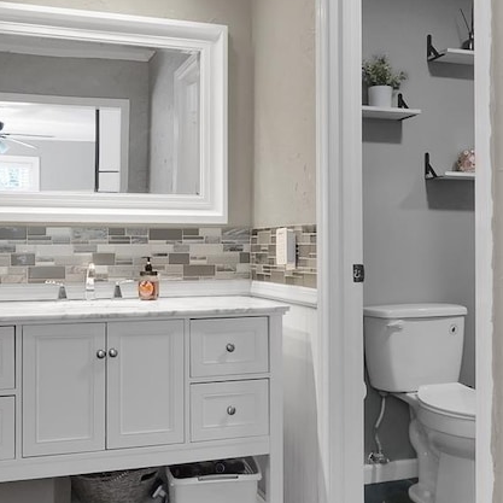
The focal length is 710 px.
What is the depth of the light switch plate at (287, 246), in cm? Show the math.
Edges: (287, 227), (287, 269)
Actual span: about 14.7 cm
Apparent span = 269 - 227 = 42 px
Distance = focal length * actual span / apparent span = 710 * 14.7 / 42 = 248.5 cm
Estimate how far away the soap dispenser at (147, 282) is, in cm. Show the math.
Edges: (148, 258), (148, 301)
Actual span: about 15.8 cm
Apparent span = 301 - 258 = 43 px
Distance = focal length * actual span / apparent span = 710 * 15.8 / 43 = 260.9 cm
